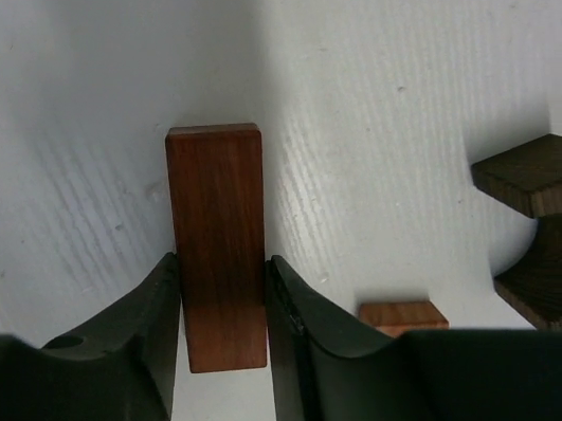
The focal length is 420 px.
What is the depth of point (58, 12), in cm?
11.9
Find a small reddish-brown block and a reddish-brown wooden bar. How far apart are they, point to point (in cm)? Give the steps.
Small reddish-brown block: at (403, 315), depth ≈ 15.4 cm
Reddish-brown wooden bar: at (216, 238), depth ≈ 13.2 cm
Offset across the image ≈ 7.5 cm
Depth offset = 15.4 - 13.2 = 2.2 cm
Distance = √(offset across the image² + depth offset²) = √(7.5² + 2.2²) = 7.8 cm
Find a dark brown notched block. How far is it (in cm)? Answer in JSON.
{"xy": [543, 272], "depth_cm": 14.8}
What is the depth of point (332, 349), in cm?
6.6
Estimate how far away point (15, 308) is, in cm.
15.4
